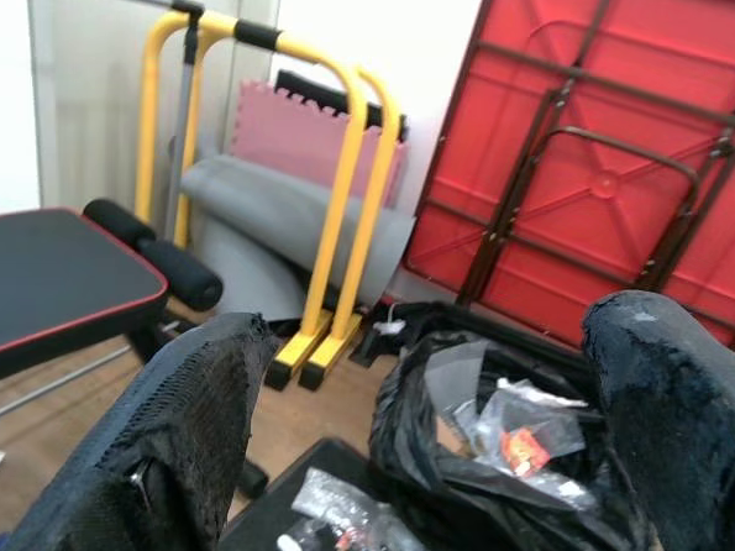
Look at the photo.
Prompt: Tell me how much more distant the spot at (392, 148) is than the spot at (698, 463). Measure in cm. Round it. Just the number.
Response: 102

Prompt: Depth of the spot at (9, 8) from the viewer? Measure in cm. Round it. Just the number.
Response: 88

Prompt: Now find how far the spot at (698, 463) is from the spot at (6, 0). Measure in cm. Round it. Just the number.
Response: 116

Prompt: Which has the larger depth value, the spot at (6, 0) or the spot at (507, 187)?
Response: spot at (507, 187)

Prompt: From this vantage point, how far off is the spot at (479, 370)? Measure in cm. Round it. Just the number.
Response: 103

